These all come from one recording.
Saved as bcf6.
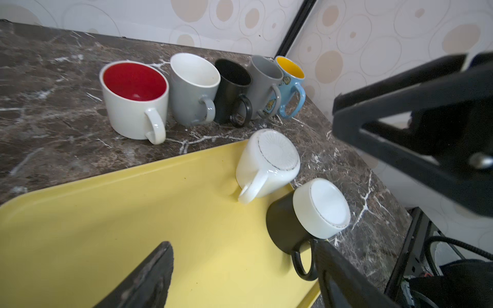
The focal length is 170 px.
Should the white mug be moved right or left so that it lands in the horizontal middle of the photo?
right
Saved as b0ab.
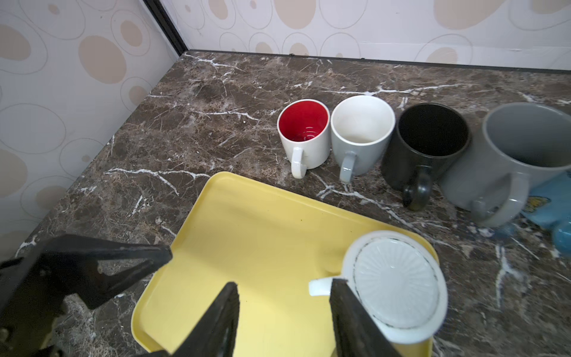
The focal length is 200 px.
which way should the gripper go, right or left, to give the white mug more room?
left
